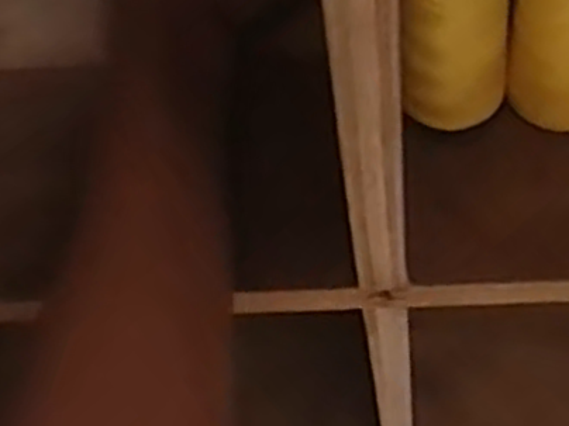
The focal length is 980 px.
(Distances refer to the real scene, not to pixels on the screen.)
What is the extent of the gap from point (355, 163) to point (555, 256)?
0.117m

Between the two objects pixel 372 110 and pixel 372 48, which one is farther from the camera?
pixel 372 110

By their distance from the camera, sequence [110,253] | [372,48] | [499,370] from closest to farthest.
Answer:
[372,48]
[110,253]
[499,370]

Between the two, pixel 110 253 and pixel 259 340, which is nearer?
pixel 110 253

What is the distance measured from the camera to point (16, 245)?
0.379 meters

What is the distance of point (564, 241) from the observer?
1.169ft

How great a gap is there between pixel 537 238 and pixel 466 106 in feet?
0.184

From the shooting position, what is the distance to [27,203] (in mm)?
382

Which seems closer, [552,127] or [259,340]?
[552,127]

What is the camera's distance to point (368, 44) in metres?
0.225

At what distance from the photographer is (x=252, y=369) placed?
696 mm

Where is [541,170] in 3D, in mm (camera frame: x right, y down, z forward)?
(98, -16, 368)

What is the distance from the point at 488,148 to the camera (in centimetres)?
37.2

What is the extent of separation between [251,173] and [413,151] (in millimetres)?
83

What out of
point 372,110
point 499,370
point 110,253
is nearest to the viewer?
point 372,110

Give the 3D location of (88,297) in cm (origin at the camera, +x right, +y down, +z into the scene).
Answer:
(-5.8, 2.5, 29.6)

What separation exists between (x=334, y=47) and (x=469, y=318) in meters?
0.444

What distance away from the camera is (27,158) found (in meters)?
0.388

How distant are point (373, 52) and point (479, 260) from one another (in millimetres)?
150

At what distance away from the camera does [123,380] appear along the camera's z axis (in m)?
0.266

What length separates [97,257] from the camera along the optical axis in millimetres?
308

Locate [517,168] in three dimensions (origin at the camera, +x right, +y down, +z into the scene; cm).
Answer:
(8.9, -1.7, 36.9)

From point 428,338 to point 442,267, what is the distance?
0.294 m
